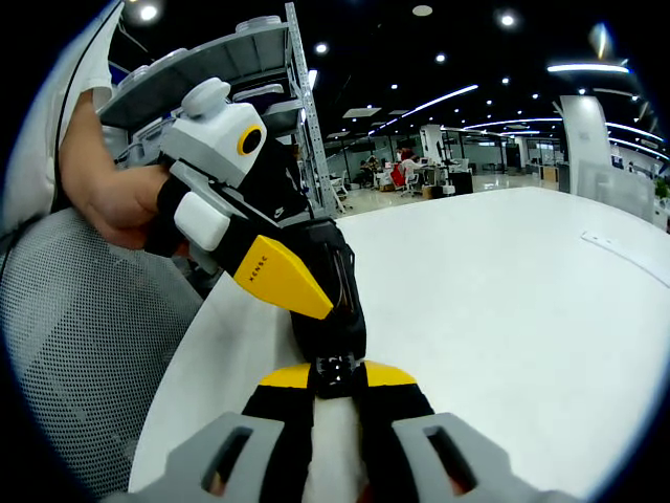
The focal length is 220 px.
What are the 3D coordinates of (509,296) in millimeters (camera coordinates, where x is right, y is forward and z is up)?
(153, 153, -33)

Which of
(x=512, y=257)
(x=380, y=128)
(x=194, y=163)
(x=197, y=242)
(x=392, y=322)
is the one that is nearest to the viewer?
(x=197, y=242)

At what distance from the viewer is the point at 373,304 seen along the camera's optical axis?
0.638 ft

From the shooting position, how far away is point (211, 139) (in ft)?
0.368

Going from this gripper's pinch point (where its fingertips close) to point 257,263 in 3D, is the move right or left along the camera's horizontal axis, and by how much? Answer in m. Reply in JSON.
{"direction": "left", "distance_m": 0.043}

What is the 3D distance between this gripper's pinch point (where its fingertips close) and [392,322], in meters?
0.057

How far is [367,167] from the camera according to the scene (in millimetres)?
5480

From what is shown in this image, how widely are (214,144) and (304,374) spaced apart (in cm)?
14.6

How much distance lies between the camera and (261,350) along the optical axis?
161 millimetres

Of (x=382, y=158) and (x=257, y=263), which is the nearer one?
(x=257, y=263)

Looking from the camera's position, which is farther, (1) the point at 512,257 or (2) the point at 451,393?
(1) the point at 512,257

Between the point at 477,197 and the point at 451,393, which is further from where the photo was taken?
the point at 477,197

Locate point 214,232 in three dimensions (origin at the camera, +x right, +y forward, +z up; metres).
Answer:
(-0.061, 0.095, 0.013)

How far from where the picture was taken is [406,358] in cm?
12.9

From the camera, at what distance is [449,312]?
6.25 inches

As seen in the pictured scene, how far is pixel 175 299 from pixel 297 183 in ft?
3.159

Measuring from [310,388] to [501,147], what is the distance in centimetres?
718.0

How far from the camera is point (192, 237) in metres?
0.094

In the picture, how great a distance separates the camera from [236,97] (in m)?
0.910

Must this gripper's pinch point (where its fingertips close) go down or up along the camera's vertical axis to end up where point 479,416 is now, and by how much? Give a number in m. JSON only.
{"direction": "down", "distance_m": 0.020}

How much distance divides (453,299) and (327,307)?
12.7 centimetres

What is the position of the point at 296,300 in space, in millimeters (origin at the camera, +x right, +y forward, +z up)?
(-20, 102, -19)

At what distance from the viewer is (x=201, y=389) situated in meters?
0.122

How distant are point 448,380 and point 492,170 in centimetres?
671.0

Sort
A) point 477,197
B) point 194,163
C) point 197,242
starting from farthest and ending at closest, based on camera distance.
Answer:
point 477,197
point 194,163
point 197,242

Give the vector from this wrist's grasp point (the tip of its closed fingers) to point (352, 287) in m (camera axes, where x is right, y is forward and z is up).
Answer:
(0.004, 0.006, 0.045)

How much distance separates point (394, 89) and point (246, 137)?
16.361 ft
